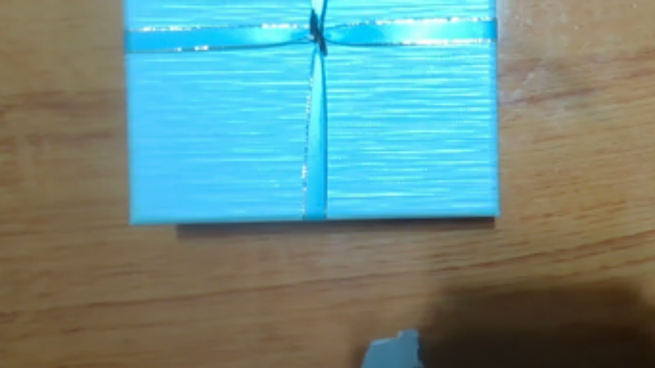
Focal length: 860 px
<question>Which one's nearer, the point at (240, 167) or the point at (217, 280)?
(1) the point at (217, 280)
(2) the point at (240, 167)</question>
<answer>2</answer>
